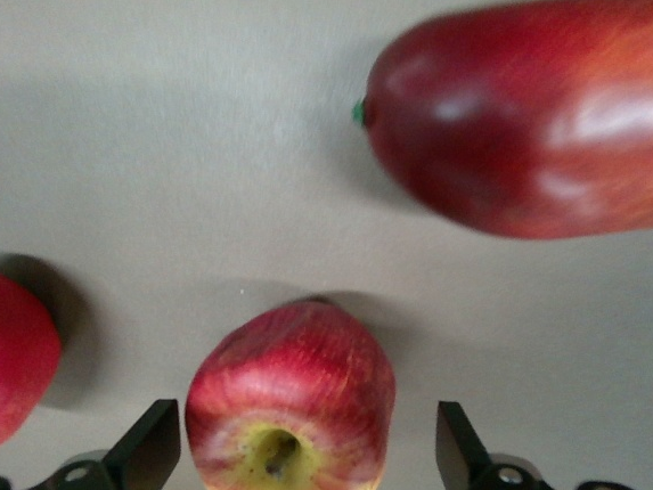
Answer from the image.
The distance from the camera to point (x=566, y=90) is 9.8 centimeters.
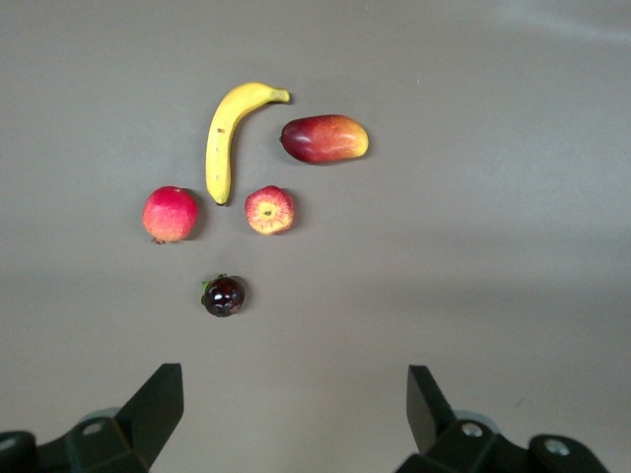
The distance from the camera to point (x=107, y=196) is 59.3 centimeters.
